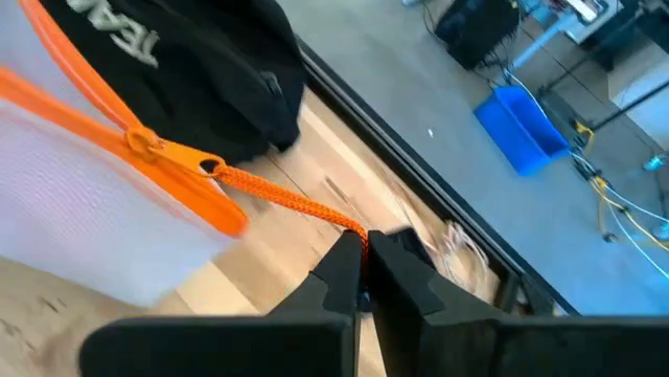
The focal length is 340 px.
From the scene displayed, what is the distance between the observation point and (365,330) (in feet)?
1.113

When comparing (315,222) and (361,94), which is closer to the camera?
(315,222)

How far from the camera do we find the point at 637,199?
9.127 ft

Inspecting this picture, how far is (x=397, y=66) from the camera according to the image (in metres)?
2.159

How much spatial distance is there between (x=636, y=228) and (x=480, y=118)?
5.020 ft

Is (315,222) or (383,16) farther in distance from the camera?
(383,16)

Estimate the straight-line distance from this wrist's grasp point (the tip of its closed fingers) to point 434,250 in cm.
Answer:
34.4

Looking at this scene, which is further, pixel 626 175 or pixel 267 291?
pixel 626 175

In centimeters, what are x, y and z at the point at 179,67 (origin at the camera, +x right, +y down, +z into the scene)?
(-15.3, -11.9, 33.4)

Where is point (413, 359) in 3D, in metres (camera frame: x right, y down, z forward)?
(0.015, 0.032, 0.064)

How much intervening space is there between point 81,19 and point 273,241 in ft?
0.950

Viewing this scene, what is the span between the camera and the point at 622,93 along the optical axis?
10.075 feet

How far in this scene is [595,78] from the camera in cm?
325.9

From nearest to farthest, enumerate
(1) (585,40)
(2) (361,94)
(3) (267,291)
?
(3) (267,291) < (2) (361,94) < (1) (585,40)

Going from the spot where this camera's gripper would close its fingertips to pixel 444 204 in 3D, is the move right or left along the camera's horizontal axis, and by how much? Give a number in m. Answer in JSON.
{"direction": "right", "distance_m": 0.144}

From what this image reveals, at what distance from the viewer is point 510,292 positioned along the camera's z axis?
44.4 centimetres

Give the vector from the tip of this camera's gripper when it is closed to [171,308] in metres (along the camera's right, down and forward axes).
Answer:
(-0.142, 0.079, 0.165)

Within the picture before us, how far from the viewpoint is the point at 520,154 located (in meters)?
2.163

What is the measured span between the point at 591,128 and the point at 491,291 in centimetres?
308.9

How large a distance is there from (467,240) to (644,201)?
3396 mm

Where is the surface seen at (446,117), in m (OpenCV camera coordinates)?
(0.703, -0.439, 2.119)

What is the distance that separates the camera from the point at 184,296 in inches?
11.11

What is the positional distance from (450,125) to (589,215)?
1.223 meters

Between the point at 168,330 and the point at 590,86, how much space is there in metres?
4.082

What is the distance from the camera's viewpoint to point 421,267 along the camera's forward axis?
7.7 cm

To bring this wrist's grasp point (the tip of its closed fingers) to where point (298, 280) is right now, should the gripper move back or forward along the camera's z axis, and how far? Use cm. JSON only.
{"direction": "forward", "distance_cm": 22.7}

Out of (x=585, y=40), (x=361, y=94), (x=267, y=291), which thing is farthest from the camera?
(x=585, y=40)
